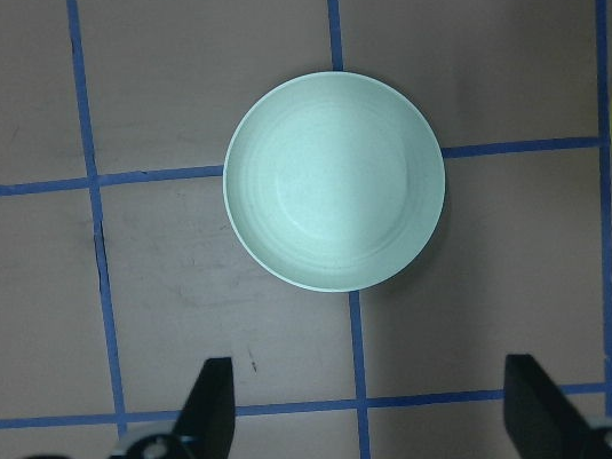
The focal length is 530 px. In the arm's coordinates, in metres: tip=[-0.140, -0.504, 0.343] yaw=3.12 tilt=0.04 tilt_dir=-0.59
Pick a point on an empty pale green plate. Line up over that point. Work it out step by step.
Empty pale green plate: at (334, 180)
Going straight down, the gripper lands at: (352, 217)
Error right in the picture ≈ -0.017 m
Error up in the picture ≈ 0.035 m
Picture right, in the arm's axes = (cos(yaw), sin(yaw)) = (cos(3.12), sin(3.12)) = (-1.000, 0.022)
Picture up, in the arm's axes = (-sin(yaw), cos(yaw)) = (-0.022, -1.000)
Move = error right · picture right + error up · picture up = -0.017 · (-1.000, 0.022) + 0.035 · (-0.022, -1.000) = (0.016, -0.035) m
Target = tip + move = (-0.140, -0.504) + (0.016, -0.035) = (-0.124, -0.539) m
Length of the move = √(0.016² + (-0.035)²) = 0.038 m
Lined up before the move (within 0.02 m)? 0.038 ≥ 0.02, so no
